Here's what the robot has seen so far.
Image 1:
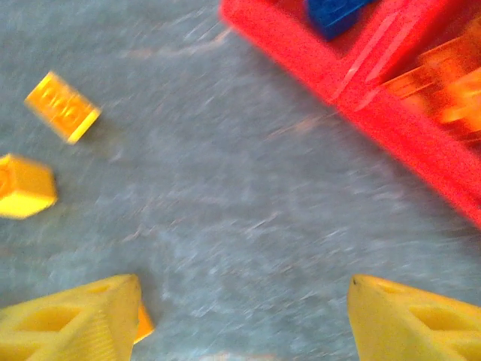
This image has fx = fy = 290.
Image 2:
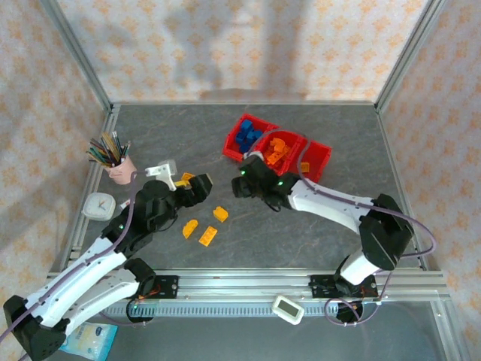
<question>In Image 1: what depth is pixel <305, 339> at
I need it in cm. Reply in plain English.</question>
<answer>Roughly 19.3 centimetres from the viewpoint.</answer>
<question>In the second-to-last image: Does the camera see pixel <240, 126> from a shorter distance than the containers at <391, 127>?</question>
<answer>No.</answer>
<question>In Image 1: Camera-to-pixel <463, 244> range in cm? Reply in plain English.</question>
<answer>About 19.2 centimetres.</answer>
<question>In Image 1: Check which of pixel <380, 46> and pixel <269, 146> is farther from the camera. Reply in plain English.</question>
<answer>The more distant is pixel <269, 146>.</answer>
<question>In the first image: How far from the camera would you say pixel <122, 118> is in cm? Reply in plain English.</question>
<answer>Roughly 25.8 centimetres from the viewpoint.</answer>
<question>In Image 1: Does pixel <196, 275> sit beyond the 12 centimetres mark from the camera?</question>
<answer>Yes.</answer>
